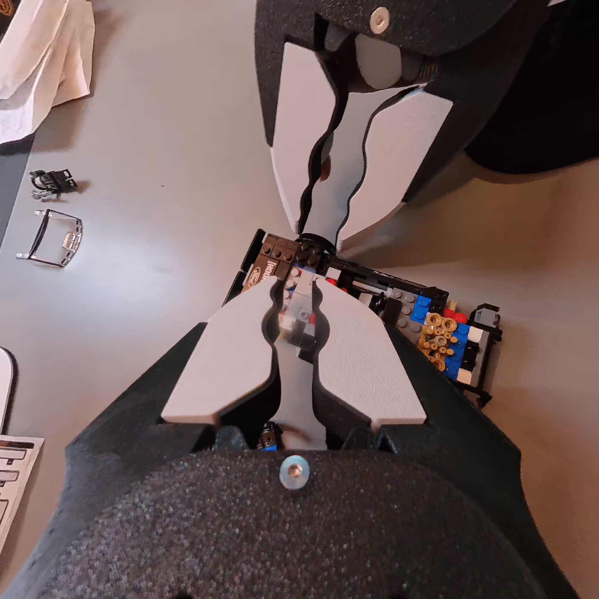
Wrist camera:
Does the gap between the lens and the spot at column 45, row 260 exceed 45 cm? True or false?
false
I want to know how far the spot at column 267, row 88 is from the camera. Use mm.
The spot at column 267, row 88 sits about 112 mm away.
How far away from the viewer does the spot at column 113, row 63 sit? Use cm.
It's roughly 28.1 cm from the lens.
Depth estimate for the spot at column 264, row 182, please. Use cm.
The spot at column 264, row 182 sits about 21.6 cm away.
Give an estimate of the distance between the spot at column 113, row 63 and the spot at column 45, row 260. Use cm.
Best guess: 23.6 cm.
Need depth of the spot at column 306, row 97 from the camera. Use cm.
Around 10.9 cm.
